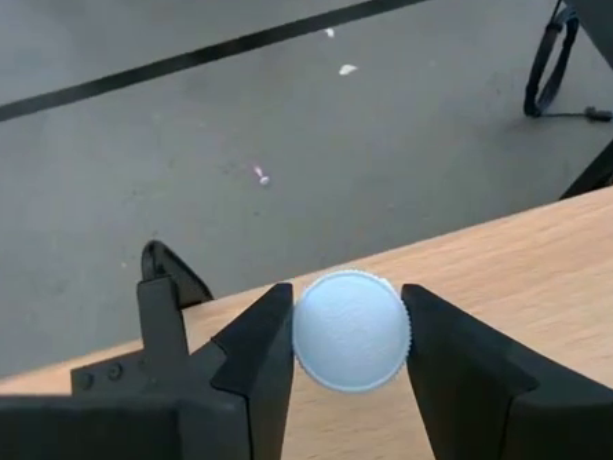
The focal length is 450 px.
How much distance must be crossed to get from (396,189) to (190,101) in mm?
757

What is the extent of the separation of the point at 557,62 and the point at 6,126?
1802 millimetres

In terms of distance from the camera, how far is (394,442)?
0.14 meters

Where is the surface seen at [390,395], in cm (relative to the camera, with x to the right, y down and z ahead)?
(2.8, 5.6, 14.9)

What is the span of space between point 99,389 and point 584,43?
1.69 m

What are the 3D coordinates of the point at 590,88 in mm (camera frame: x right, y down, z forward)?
(876, -436, 1360)

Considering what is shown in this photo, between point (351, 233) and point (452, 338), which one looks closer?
point (452, 338)

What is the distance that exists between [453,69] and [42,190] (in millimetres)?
1381

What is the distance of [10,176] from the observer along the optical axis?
4.765 feet

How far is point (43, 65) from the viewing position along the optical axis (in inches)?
65.24

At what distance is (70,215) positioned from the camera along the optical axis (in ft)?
4.50

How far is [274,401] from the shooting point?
7.7 centimetres

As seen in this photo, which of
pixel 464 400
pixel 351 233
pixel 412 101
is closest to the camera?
pixel 464 400

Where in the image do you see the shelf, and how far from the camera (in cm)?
(582,277), 15.8 cm

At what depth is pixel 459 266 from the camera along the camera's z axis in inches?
6.43

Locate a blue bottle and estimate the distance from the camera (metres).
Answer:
(347, 329), 0.098 metres

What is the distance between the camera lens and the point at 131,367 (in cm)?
28.3

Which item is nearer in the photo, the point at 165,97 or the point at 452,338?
the point at 452,338

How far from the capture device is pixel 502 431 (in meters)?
0.06
